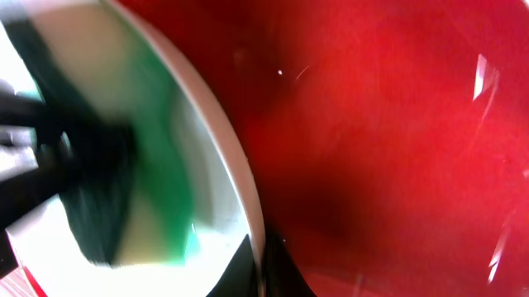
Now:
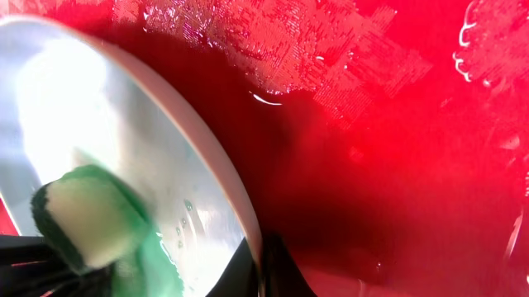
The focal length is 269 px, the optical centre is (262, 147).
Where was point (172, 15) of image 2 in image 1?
out of view
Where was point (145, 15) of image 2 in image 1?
out of view
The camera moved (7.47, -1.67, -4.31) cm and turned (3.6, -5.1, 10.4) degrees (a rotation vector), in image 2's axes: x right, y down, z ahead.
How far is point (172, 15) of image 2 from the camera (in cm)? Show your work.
In image 1: out of view, so can't triangulate
Depth ≈ 8.6 cm
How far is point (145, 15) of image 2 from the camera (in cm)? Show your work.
In image 1: out of view, so can't triangulate
Depth ≈ 9.2 cm
